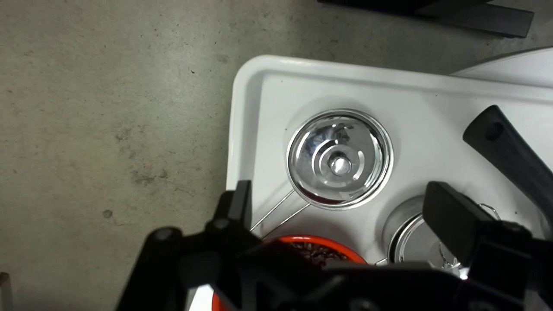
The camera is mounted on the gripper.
**Question:** Find a shiny lidded metal dish. Give the pixel, then the depth in centimetres.
**Answer:** (339, 162), 28.3 cm

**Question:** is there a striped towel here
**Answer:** no

